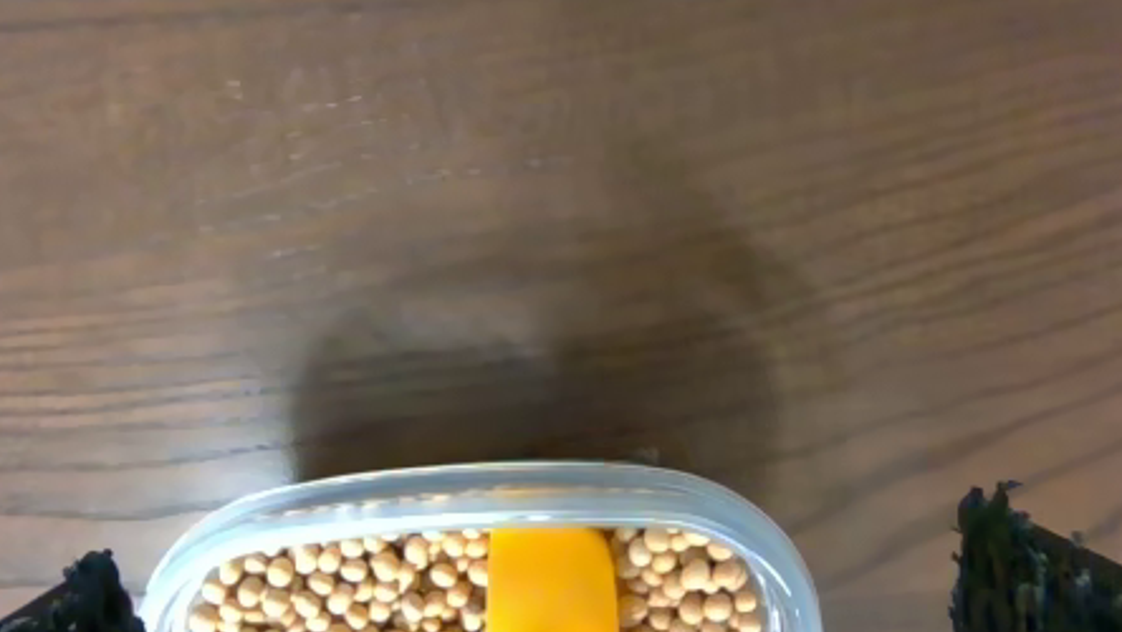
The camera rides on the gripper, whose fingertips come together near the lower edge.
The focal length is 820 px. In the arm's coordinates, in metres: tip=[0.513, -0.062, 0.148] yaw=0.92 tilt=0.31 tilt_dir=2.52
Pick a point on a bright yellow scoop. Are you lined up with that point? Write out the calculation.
Bright yellow scoop: pixel (554, 595)
Spot straight below the gripper: (524, 368)
Offset right in the image: about 0.007 m
Offset up in the image: about -0.041 m
Image right, in the arm's axes = (cos(yaw), sin(yaw)) = (cos(0.92), sin(0.92)) = (0.606, 0.796)
Image up, in the arm's axes = (-sin(yaw), cos(yaw)) = (-0.796, 0.606)
Move = offset right * image right + offset up * image up = 0.007 * (0.606, 0.796) + (-0.041) * (-0.796, 0.606) = (0.037, -0.019) m
New position = tip + move = (0.513, -0.062) + (0.037, -0.019) = (0.550, -0.081) m
Distance to move = sqrt(0.037^2 + (-0.019)^2) = 0.042 m
Lined up (within 0.02 m)? 0.042 >= 0.02, so no
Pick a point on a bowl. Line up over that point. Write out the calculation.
Bowl: pixel (514, 494)
Spot straight below the gripper: (524, 368)
Offset right in the image: about -0.001 m
Offset up in the image: about -0.016 m
Image right, in the arm's axes = (cos(yaw), sin(yaw)) = (cos(0.92), sin(0.92)) = (0.606, 0.796)
Image up, in the arm's axes = (-sin(yaw), cos(yaw)) = (-0.796, 0.606)
Move = offset right * image right + offset up * image up = -0.001 * (0.606, 0.796) + (-0.016) * (-0.796, 0.606) = (0.012, -0.010) m
New position = tip + move = (0.513, -0.062) + (0.012, -0.010) = (0.525, -0.072) m
Distance to move = sqrt(0.012^2 + (-0.010)^2) = 0.016 m
Lined up already (within 0.02 m)? 0.016 < 0.02, so yes
